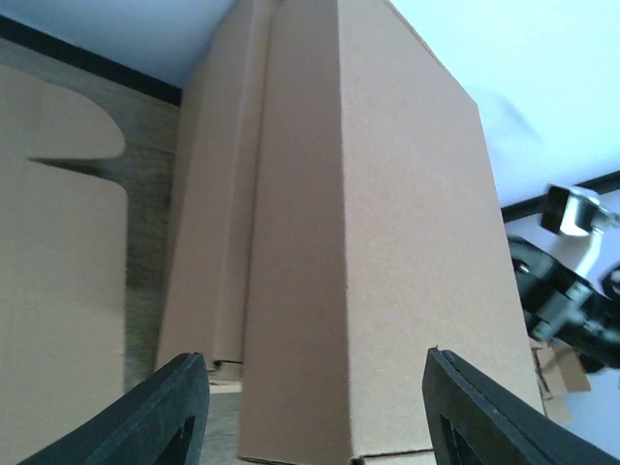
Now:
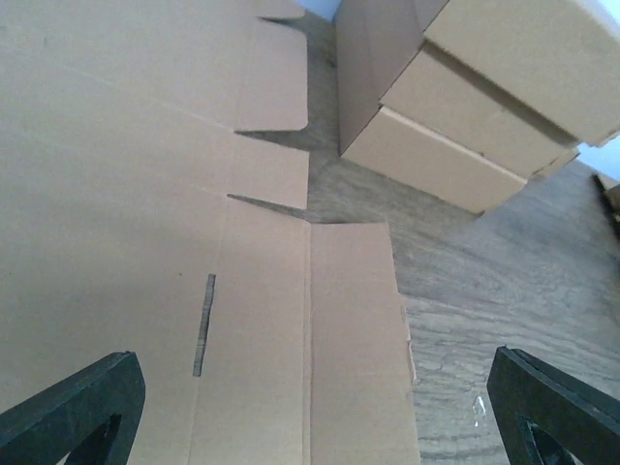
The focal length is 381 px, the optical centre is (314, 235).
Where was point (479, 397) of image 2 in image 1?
out of view
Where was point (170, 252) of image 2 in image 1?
out of view
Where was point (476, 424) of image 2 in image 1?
out of view
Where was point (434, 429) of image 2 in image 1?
out of view
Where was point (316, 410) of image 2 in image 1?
out of view
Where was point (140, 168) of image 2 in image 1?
out of view
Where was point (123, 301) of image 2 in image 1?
out of view
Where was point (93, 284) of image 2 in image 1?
out of view
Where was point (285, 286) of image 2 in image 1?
out of view
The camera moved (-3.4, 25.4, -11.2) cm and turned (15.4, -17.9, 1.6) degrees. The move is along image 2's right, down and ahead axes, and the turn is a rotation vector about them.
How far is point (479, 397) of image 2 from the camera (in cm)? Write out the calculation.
In image 1: out of view, so can't triangulate
Depth: about 28.4 cm
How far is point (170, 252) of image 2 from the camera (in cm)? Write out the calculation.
In image 1: out of view, so can't triangulate
Depth: about 22.2 cm
